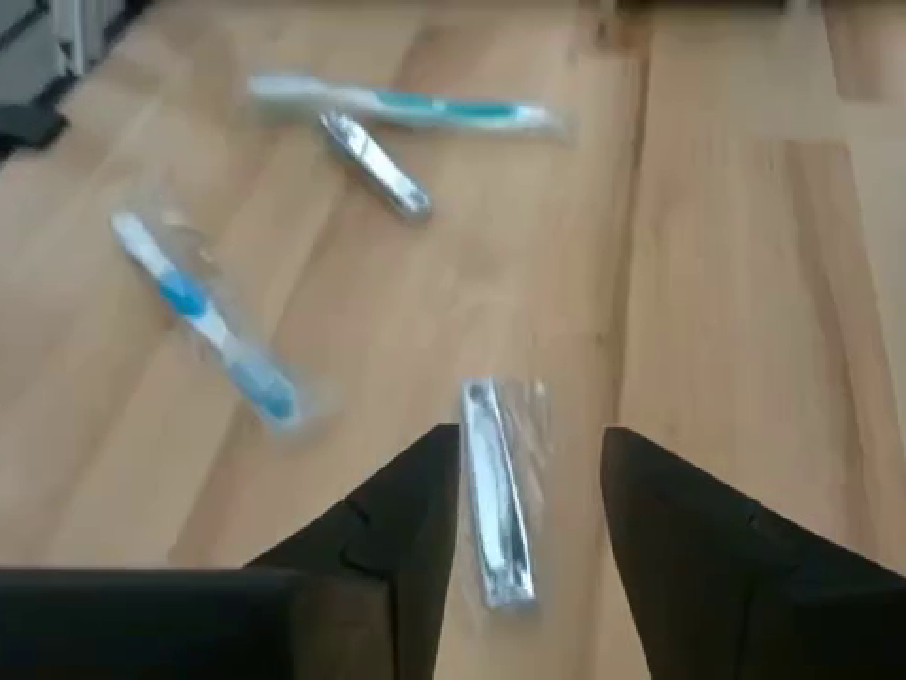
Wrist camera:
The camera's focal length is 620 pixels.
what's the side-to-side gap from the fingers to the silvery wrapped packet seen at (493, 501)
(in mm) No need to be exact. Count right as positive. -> -8
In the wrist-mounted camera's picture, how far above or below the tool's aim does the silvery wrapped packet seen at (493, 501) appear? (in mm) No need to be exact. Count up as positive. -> -58
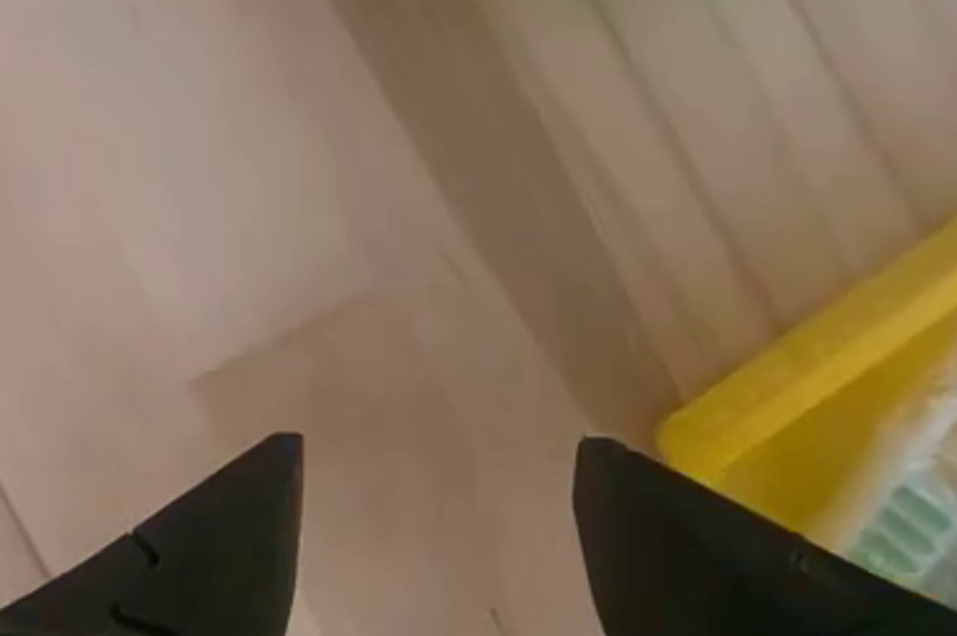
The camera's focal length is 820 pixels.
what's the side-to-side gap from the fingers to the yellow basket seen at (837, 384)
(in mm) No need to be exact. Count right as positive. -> 84
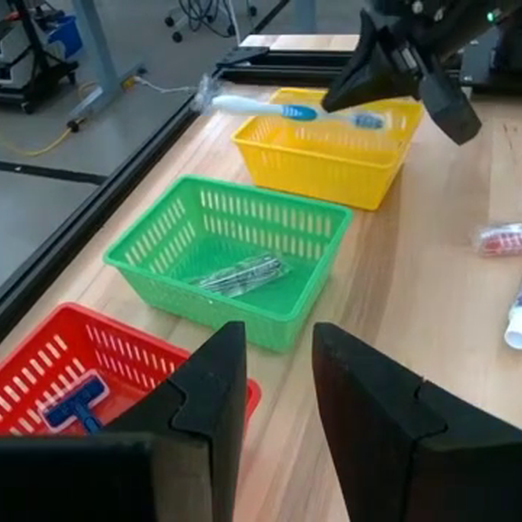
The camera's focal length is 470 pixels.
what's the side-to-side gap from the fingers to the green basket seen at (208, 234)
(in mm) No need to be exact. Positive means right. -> -39
